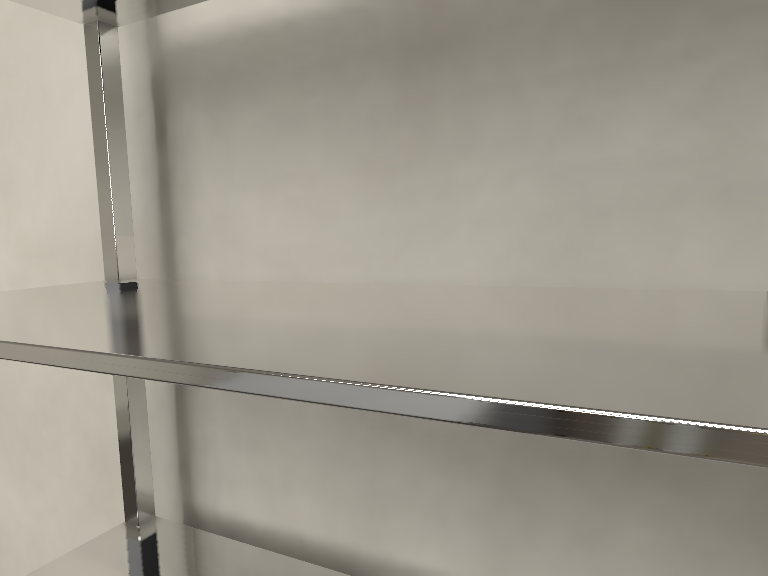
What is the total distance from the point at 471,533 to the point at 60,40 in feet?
3.81

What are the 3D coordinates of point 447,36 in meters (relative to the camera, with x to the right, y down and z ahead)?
(0.083, -0.329, 0.732)

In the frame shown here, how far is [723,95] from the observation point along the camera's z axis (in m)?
0.60

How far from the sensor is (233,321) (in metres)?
0.45

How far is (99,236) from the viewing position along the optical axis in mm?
1101

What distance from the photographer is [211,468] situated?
3.358 feet

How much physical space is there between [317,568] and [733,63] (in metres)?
0.83

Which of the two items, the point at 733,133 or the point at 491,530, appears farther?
the point at 491,530

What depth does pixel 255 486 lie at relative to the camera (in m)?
0.98

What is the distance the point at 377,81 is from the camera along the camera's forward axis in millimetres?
785

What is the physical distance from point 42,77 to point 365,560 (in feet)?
3.64

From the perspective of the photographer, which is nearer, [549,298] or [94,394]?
[549,298]

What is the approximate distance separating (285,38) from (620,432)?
810 mm

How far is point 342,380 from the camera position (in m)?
0.26

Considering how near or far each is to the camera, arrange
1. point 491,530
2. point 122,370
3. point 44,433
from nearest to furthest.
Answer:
point 122,370, point 491,530, point 44,433

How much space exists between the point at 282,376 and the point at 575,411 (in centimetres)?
14.0

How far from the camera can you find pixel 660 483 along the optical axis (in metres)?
0.67

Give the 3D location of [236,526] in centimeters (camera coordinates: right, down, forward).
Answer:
(-26.6, 43.0, 100.9)

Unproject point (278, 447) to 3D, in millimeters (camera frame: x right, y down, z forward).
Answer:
(-178, 269, 943)

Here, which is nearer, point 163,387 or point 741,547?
point 741,547

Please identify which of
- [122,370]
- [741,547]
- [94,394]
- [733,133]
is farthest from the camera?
[94,394]

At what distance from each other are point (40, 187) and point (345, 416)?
2.734ft

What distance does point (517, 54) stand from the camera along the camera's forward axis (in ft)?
2.27
